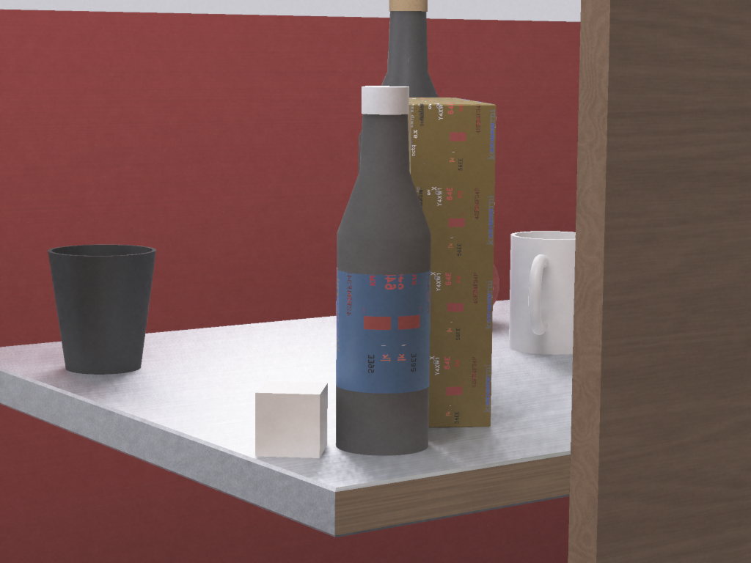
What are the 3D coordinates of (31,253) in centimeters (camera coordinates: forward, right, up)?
(180.4, -34.2, 2.8)

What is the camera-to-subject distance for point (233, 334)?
5.326ft

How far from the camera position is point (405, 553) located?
83.43 inches

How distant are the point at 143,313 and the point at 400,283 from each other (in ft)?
1.180

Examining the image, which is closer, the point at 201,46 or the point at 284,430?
the point at 284,430

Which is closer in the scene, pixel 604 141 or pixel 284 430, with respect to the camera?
pixel 604 141

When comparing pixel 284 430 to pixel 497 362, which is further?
pixel 497 362

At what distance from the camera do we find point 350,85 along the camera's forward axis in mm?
2003

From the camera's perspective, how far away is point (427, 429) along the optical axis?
1165mm

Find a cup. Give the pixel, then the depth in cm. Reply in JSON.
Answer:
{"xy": [102, 305], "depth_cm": 140.5}

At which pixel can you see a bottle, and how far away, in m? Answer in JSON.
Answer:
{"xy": [383, 292], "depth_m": 1.131}

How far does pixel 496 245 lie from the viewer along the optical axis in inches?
84.57

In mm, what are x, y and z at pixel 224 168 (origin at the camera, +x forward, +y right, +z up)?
(1922, -160, 119)

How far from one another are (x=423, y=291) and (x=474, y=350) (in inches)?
3.85

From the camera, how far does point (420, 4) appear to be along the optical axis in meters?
1.400

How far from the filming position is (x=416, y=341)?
114.3 cm

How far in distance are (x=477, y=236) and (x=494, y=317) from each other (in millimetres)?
535

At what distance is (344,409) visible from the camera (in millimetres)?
1153

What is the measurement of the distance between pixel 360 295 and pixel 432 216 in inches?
4.07
